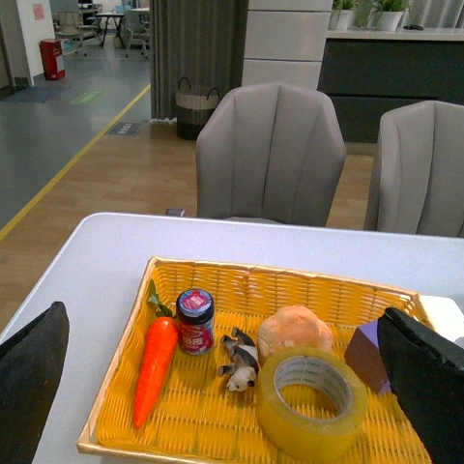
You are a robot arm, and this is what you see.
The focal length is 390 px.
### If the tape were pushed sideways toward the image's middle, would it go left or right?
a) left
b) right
a)

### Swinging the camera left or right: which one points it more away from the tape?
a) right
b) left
b)

